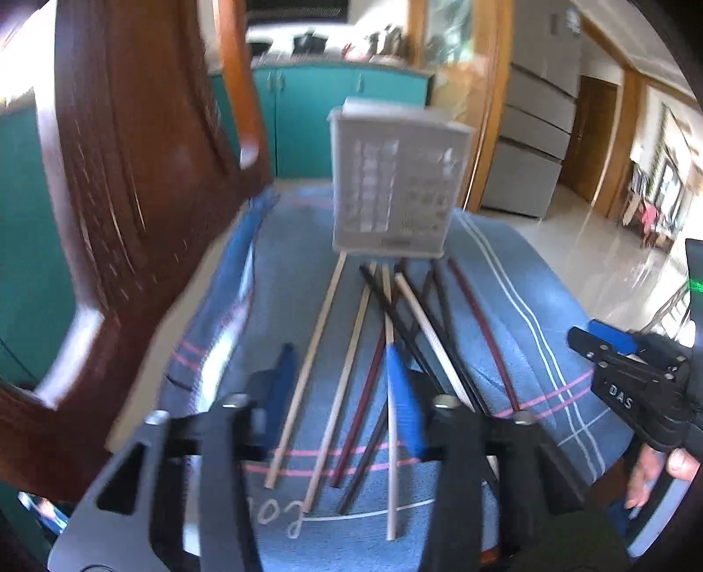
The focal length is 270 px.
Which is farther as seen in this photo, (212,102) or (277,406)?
(212,102)

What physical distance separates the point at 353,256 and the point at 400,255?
0.06 m

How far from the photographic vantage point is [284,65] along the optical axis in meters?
1.06

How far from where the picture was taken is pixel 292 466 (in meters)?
0.14

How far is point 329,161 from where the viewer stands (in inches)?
57.83

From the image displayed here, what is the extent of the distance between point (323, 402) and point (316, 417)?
0.043ft

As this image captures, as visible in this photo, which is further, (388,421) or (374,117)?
(374,117)

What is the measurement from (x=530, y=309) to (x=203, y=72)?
0.42 meters

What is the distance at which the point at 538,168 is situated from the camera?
1.28 meters

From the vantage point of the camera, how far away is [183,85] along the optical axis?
148 mm

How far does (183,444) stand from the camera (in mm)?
63

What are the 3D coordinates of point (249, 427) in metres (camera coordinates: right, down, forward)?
(-0.028, 0.043, 0.071)

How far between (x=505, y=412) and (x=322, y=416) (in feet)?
0.48

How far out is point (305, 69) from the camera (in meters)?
1.09

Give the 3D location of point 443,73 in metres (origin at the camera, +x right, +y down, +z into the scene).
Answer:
(0.532, -1.089, 1.005)

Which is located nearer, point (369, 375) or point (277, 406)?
point (277, 406)

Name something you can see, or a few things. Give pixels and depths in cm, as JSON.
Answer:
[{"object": "white perforated utensil basket", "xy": [396, 185], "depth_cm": 25.7}, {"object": "blue striped cloth", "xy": [505, 282], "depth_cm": 29.3}]

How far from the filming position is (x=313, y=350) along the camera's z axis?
0.22 metres
